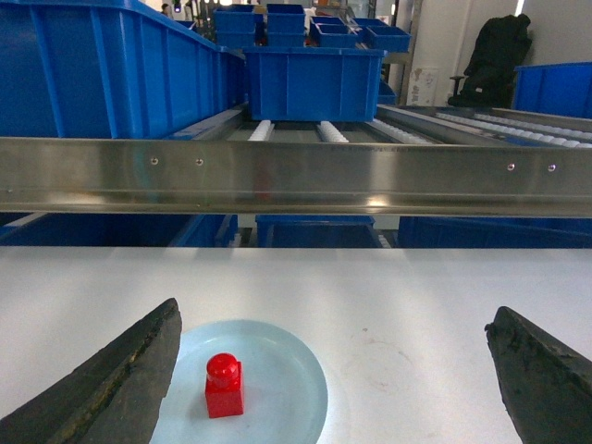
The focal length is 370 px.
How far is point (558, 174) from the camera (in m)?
0.511
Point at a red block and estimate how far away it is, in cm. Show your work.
Position in the image: (224, 385)
Edge pixels: (206, 386), (243, 384)
Apparent span = √((243 - 206)² + (386 - 384)²) = 37 px
Actual span ≈ 3.1 cm
Distance from the camera = focal length · actual span / apparent span = 370 · 3.1 / 37 = 31.0 cm
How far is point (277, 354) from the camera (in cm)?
39.5
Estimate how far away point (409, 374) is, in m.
0.382
